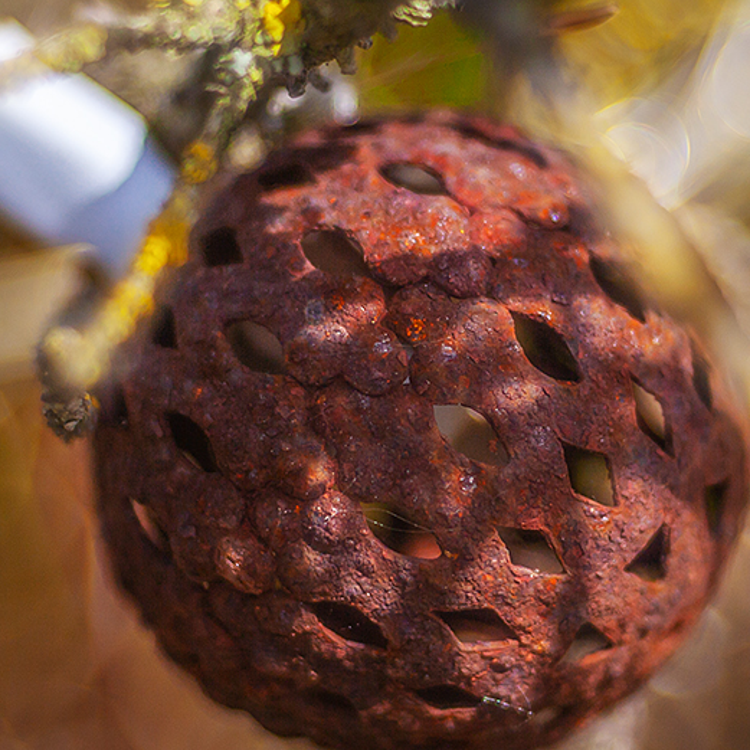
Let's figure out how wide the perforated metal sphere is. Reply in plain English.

38 millimeters, roughly.

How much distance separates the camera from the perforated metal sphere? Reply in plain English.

Estimated at 73 millimeters.

